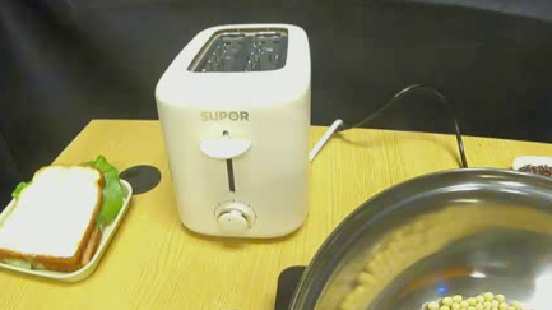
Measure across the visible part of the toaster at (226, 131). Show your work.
Actual size ≈ 10.7 cm
Opposite edges: (162, 131), (310, 131)
Apparent size = 310 - 162 = 148 px
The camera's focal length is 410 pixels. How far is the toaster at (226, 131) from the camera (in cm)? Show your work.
Depth = focal length * actual size / apparent size = 410 * 10.7 / 148 = 29.6 cm
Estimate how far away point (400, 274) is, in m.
0.220
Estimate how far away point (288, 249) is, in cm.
34.3
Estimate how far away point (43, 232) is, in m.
0.303
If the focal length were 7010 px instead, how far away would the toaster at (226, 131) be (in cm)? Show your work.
Depth = focal length * actual size / apparent size = 7010 * 10.7 / 148 = 506.8 cm
